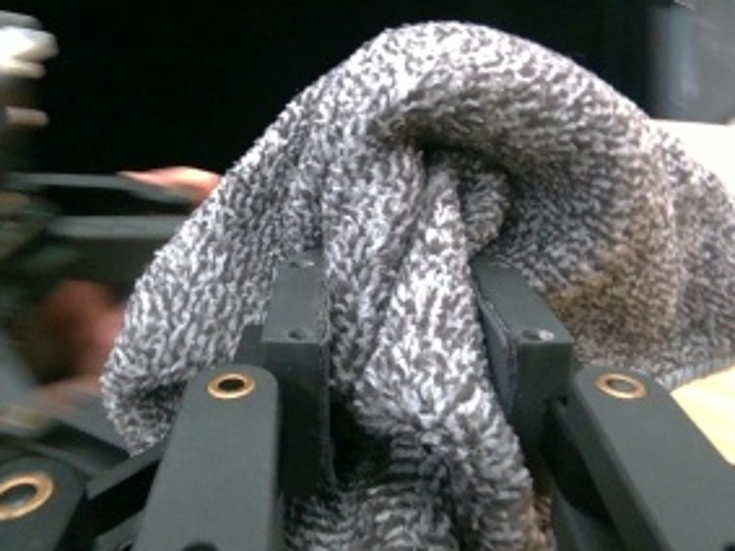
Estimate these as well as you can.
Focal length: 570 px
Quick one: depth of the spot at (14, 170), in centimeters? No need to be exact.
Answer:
17 centimeters
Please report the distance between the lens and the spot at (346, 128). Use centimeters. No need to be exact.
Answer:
8 centimeters
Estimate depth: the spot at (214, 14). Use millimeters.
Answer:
987 millimeters
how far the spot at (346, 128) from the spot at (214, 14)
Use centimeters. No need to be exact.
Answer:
104 centimeters
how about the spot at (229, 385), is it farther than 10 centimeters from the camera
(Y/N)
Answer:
N
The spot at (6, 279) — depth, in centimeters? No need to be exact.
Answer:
16 centimeters
